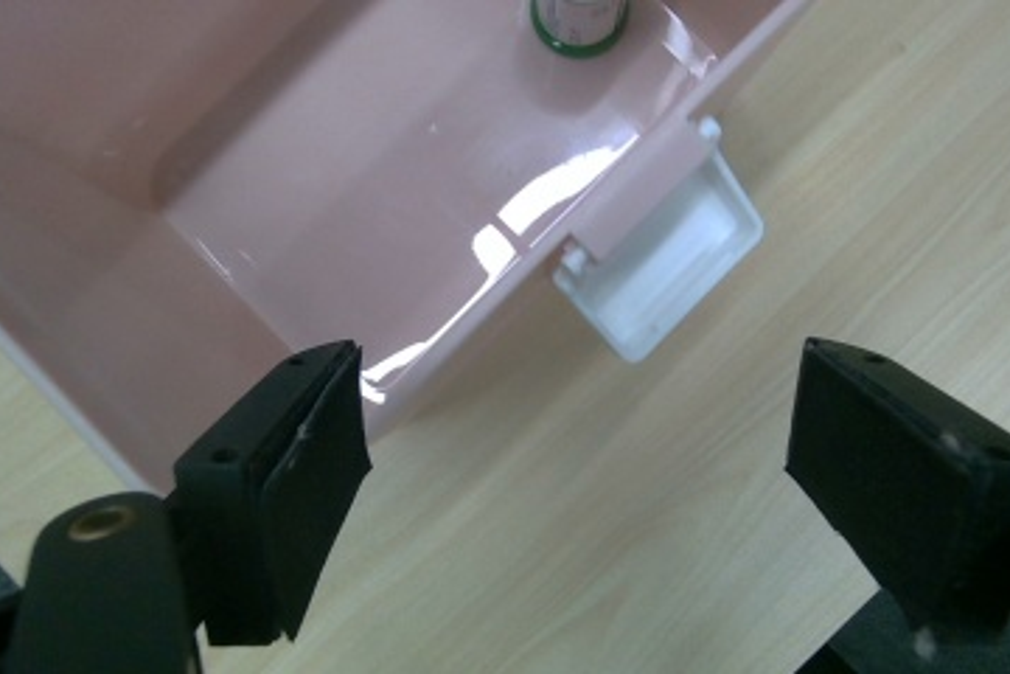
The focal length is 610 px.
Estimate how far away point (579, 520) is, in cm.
24.5
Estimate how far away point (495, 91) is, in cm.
24.6
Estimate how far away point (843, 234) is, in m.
0.246
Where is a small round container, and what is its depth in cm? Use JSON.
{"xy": [573, 29], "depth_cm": 22.8}
